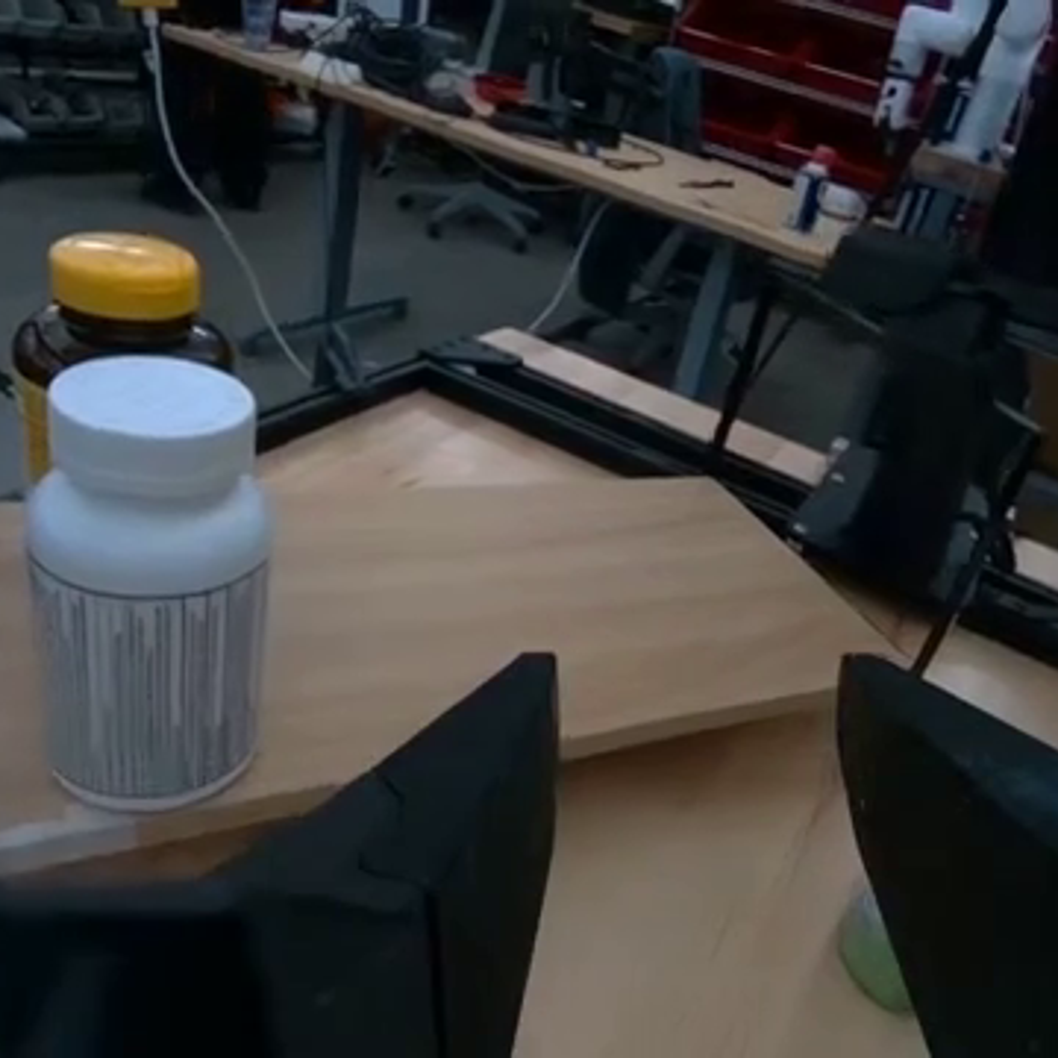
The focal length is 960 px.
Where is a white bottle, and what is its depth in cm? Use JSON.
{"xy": [151, 518], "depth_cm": 24.9}
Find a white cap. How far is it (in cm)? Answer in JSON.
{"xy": [151, 412], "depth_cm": 24.5}
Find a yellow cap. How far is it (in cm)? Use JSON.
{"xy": [124, 277], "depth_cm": 31.1}
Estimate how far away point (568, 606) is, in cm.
44.6
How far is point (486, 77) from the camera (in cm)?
231.9
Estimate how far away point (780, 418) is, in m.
2.816
